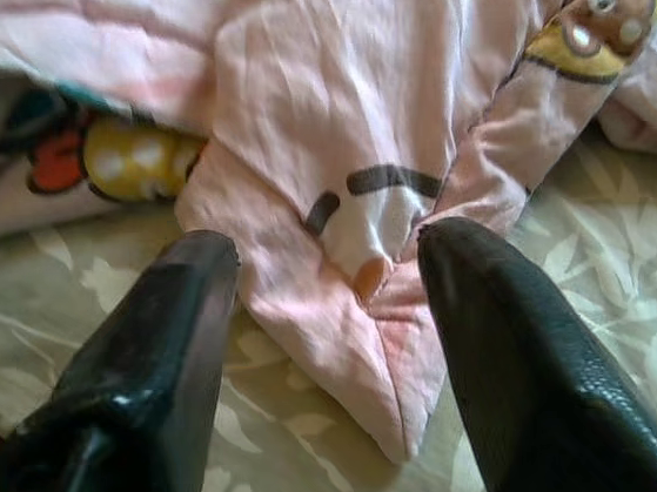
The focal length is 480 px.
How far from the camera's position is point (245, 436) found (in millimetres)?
212

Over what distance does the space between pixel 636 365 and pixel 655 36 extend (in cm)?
16.3

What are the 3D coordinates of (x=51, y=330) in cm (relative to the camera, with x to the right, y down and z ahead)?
(-14.0, 4.3, 23.0)

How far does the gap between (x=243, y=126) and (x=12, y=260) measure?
14.5cm

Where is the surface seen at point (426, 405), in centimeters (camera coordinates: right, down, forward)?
(4.2, 6.9, 20.1)

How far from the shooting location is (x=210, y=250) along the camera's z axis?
3.30 inches

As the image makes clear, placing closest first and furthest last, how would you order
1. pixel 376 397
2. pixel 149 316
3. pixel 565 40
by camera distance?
pixel 149 316, pixel 376 397, pixel 565 40

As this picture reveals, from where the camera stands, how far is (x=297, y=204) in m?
0.21

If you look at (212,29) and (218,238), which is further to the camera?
(212,29)

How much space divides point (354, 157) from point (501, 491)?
0.519ft

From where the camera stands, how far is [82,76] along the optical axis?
0.21m

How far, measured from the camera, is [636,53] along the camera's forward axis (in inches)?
9.10

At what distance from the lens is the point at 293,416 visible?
213 millimetres

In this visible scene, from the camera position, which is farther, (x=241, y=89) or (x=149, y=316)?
(x=241, y=89)

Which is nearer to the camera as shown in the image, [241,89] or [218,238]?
[218,238]

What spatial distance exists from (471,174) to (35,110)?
221 mm

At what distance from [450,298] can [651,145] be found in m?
0.25

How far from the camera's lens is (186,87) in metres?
0.23

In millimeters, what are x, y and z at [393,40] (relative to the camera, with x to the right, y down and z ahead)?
(29, -93, 214)

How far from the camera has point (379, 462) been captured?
0.674ft

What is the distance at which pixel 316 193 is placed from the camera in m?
0.21

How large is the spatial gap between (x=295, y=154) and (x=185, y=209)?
56 millimetres

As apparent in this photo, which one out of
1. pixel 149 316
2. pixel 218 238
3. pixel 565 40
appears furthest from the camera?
pixel 565 40
